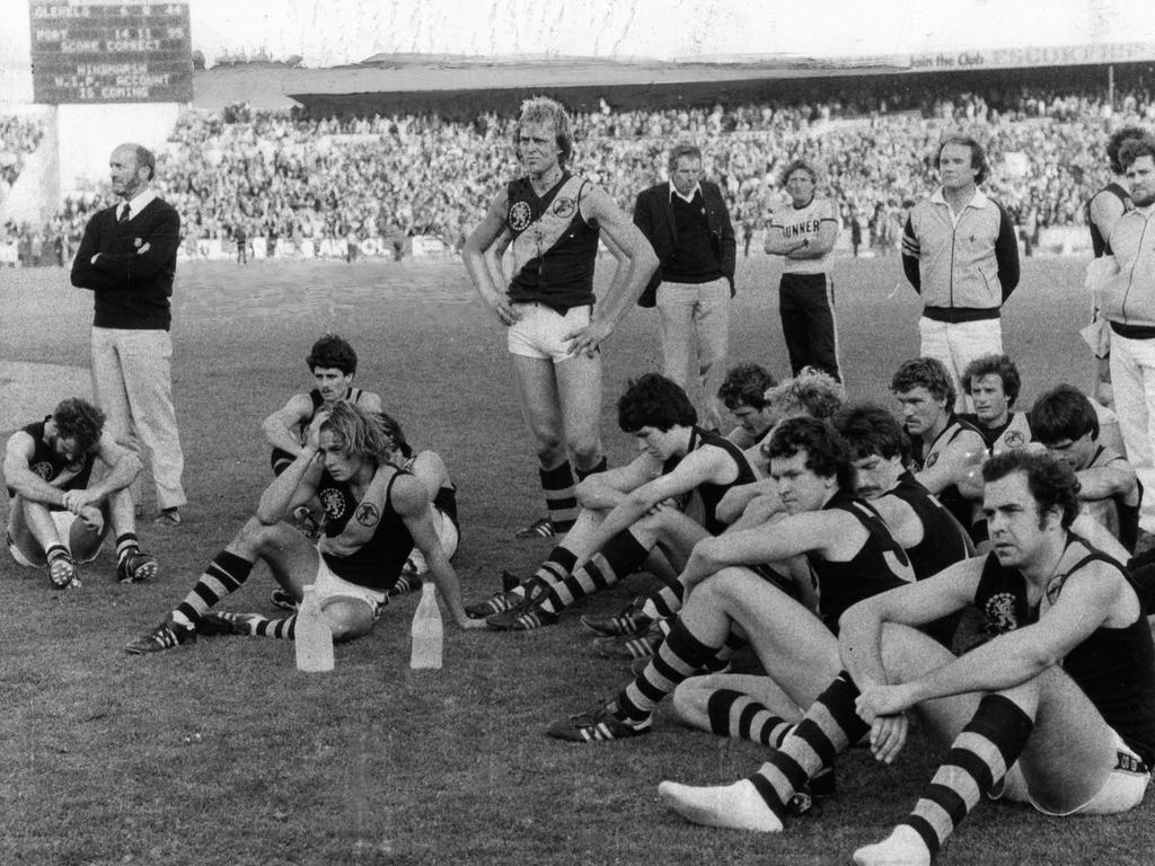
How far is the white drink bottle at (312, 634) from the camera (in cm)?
641.4
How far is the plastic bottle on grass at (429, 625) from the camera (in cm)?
638.3
